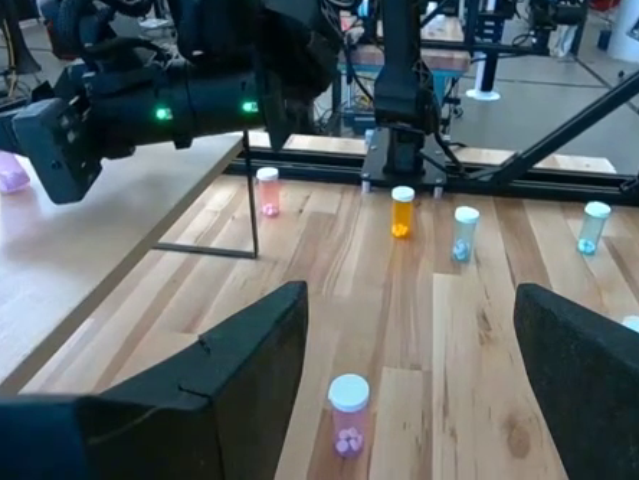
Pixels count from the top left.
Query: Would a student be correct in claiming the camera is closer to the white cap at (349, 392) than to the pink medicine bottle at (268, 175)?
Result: yes
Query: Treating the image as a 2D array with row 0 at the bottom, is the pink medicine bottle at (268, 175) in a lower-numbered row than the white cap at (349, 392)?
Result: no
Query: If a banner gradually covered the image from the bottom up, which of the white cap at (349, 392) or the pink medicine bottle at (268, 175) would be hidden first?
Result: the white cap
